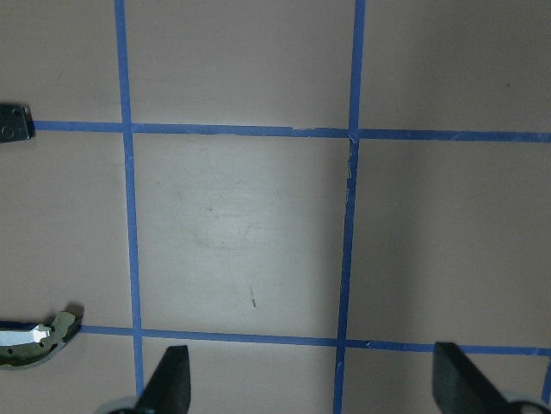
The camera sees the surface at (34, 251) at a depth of 46.3 cm.
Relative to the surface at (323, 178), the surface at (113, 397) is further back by 7.1 cm.
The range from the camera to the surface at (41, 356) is 46.1 cm.
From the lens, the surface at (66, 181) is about 44.3 cm away.
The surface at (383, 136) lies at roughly 41.4 cm from the camera.
